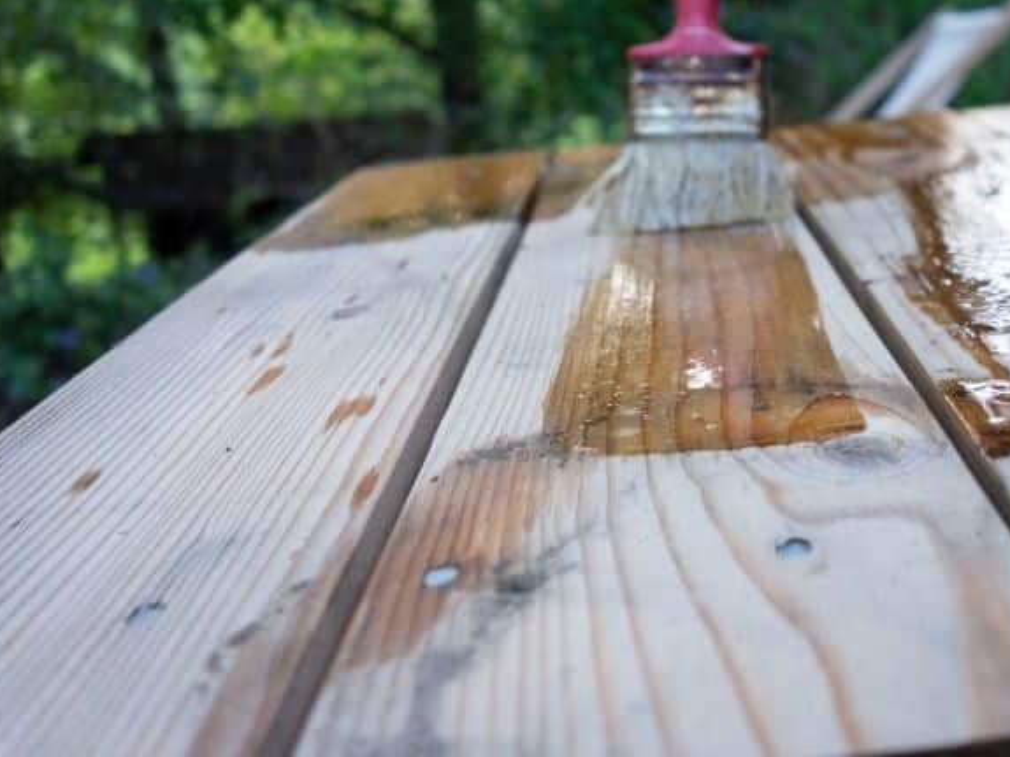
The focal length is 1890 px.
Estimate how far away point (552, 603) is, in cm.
39.7
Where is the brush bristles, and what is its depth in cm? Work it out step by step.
Pixel: (691, 187)
Edge pixels: (591, 195), (786, 178)
Size in pixels = sqrt((786 - 591)^2 + (195 - 178)^2) = 196 px
True size ≈ 6.7 cm
Depth = focal length * true size / size in pixels = 1890 * 6.7 / 196 = 64.6 cm
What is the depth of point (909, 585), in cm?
39.3
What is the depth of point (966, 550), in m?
0.401
